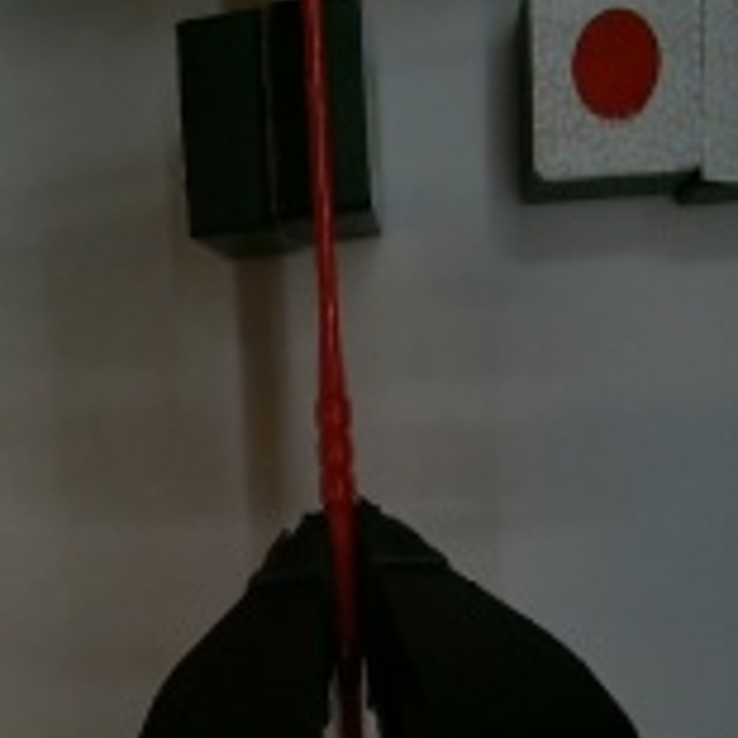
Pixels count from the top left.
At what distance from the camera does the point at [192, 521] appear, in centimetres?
The depth of the point at [192, 521] is 18.9cm.

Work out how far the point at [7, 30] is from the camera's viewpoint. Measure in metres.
The point at [7, 30] lies at roughly 0.193m from the camera.

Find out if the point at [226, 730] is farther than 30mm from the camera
Yes.

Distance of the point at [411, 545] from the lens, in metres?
The point at [411, 545] has a depth from the camera of 0.116m.

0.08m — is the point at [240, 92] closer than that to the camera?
No.

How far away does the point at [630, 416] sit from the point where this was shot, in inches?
The point at [630, 416] is at a depth of 7.2in.

